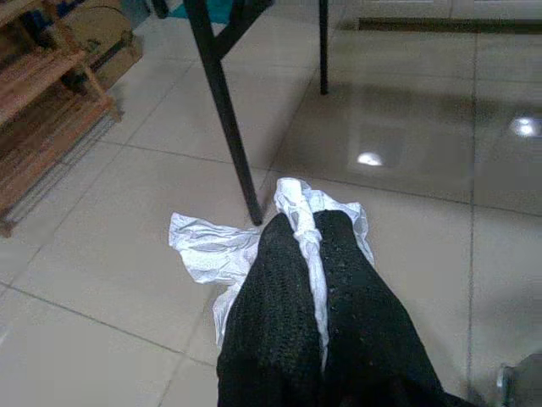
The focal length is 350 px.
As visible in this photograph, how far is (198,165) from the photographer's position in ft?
3.438

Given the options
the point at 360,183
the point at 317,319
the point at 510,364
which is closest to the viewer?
the point at 317,319

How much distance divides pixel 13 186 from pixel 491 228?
1.269 meters

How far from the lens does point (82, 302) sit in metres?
0.830

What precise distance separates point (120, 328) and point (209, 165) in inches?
19.77

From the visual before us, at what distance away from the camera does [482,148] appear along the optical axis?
95.9 cm

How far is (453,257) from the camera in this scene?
2.590ft

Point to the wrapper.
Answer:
(222, 253)

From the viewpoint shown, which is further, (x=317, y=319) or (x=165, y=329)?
(x=165, y=329)

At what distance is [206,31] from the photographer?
0.515 metres

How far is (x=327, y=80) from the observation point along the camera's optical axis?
1.131m

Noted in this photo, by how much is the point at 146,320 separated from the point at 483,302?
73.8cm

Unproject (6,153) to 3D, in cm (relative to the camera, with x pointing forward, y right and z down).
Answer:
(105.3, -82.4, -15.3)

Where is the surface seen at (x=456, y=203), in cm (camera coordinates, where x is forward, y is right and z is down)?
(87.0, 46.4, 0.1)

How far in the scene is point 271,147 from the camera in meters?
1.056

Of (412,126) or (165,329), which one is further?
(412,126)

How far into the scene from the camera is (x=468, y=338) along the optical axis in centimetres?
67.6

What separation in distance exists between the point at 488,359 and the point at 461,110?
729mm
